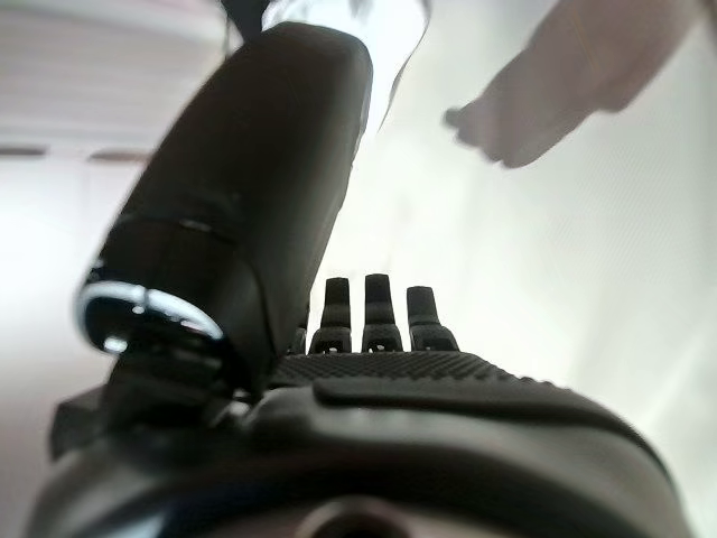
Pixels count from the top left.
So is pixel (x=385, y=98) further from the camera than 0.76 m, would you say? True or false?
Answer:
False.
